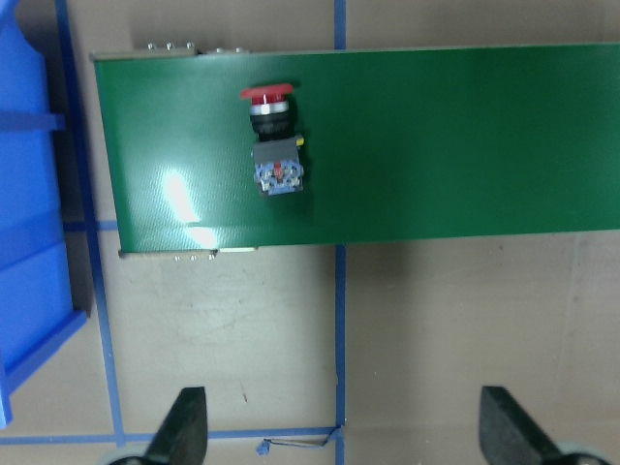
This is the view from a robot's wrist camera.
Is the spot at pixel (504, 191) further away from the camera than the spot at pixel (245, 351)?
No
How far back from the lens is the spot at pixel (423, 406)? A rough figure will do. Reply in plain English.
49 cm or so.
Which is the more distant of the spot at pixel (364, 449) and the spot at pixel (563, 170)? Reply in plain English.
The spot at pixel (364, 449), it's more distant.
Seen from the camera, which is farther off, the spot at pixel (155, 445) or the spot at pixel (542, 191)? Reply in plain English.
Probably the spot at pixel (542, 191).
